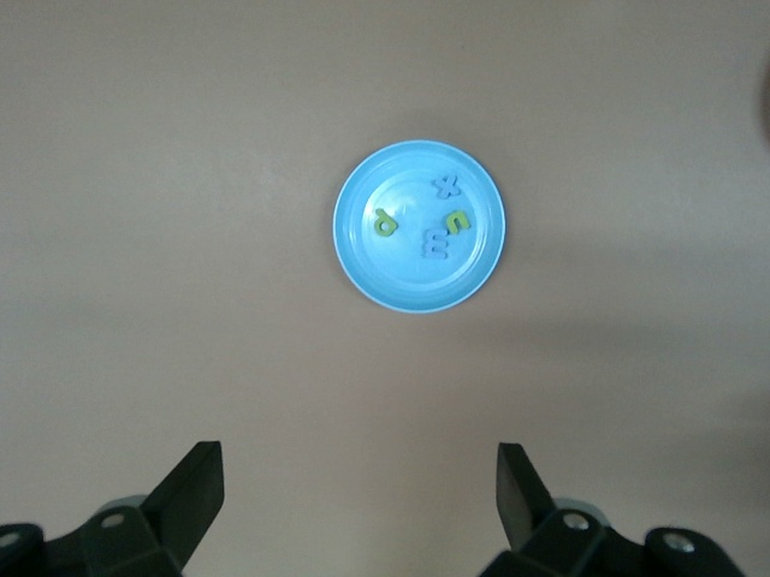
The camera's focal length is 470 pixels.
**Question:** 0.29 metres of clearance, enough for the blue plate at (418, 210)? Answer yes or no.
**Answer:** yes

